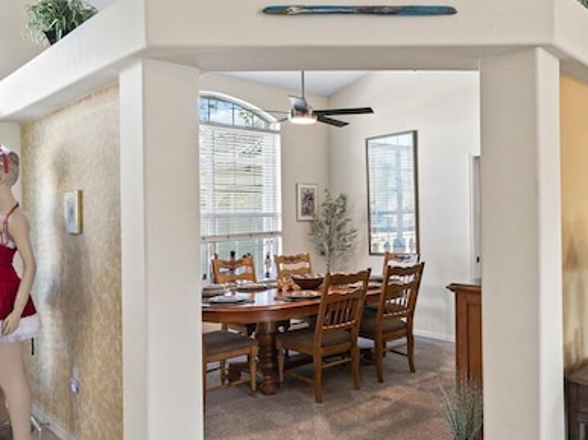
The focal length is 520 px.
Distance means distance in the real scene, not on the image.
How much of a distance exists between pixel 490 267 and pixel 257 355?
8.46ft

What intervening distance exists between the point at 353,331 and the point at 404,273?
70 centimetres

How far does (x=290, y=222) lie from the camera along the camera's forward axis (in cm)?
672

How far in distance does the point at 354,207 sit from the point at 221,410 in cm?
359

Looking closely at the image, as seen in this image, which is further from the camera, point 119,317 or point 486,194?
point 119,317

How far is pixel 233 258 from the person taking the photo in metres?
5.40

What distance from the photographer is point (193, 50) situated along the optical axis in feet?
7.46

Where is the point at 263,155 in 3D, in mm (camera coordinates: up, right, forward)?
(814, -366, 6557)

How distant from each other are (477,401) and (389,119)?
439 centimetres

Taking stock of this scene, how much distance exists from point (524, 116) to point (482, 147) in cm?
25

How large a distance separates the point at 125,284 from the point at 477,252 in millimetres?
4098

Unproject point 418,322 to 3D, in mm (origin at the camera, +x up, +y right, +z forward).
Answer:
(-1220, 1491, 6054)

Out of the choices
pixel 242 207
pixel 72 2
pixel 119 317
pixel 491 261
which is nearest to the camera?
pixel 491 261

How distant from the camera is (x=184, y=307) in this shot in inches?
97.2

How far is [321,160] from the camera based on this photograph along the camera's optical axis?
7.11 m

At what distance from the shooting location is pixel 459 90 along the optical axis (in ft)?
18.5

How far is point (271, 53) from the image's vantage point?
2.33 meters

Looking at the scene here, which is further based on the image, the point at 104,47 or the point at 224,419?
the point at 224,419

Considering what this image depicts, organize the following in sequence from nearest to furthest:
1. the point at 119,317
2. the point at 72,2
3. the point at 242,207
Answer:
1. the point at 119,317
2. the point at 72,2
3. the point at 242,207

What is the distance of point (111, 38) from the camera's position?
2.45 meters

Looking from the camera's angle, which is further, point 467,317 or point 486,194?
point 467,317

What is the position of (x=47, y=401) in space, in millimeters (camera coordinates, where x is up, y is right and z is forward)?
(-1226, -1647, 3681)

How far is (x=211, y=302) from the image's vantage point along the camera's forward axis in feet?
12.6
